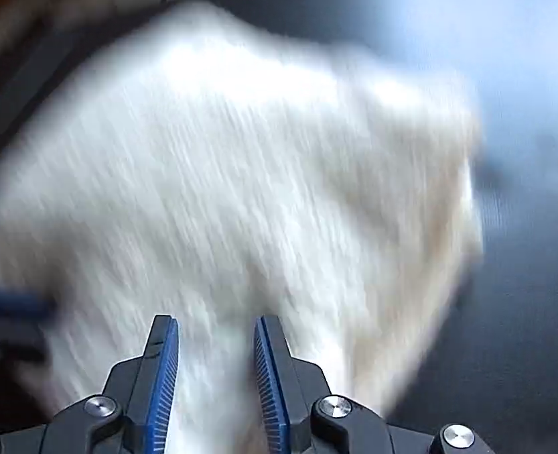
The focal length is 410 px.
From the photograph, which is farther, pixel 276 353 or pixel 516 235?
pixel 516 235

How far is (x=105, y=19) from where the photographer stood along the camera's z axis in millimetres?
484

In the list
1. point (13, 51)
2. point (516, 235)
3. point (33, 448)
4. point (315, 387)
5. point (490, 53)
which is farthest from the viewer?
point (13, 51)

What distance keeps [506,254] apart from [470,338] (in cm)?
4.9

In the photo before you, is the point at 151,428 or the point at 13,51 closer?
the point at 151,428

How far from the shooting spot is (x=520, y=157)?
0.725ft

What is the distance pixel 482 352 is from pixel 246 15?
14.51 inches

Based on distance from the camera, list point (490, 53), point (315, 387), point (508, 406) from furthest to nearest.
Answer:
point (490, 53)
point (508, 406)
point (315, 387)

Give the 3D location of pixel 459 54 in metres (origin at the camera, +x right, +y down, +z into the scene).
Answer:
(0.147, -0.132, 0.286)

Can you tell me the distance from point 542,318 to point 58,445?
198mm

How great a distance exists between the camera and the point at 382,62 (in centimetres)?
29.5

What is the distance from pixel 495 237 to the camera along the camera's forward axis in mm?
197

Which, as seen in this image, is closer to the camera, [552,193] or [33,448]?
[33,448]

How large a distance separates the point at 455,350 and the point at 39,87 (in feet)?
1.592

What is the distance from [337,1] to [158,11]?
8.88 inches

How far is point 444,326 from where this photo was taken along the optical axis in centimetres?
17.8

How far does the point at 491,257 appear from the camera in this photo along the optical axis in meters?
0.191

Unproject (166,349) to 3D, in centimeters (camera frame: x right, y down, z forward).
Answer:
(-2.8, 3.2, 10.1)

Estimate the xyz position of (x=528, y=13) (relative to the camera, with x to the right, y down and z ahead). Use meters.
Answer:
(0.250, -0.197, 0.306)

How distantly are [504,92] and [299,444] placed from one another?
27.5 centimetres

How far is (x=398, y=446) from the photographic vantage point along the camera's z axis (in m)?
0.074

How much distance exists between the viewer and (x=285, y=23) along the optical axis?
35.9 centimetres

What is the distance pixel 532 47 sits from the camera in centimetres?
27.7
